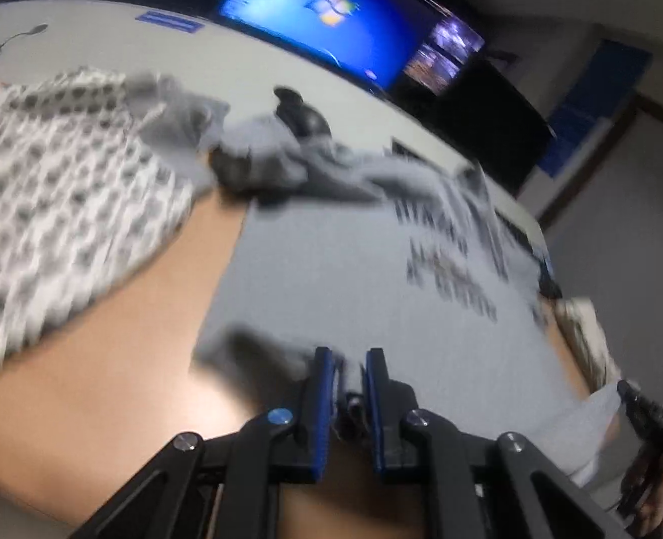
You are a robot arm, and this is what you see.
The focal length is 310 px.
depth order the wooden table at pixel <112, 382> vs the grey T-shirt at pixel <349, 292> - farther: The grey T-shirt.
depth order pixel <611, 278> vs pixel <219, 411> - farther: Pixel <611, 278>.
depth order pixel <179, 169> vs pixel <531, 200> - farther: Pixel <531, 200>.
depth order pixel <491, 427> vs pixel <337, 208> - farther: Pixel <337, 208>.
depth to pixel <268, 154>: 10.0 inches.
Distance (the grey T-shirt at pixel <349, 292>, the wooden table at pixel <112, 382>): 7.6 inches.
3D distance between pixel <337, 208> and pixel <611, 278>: 70.0 inches.
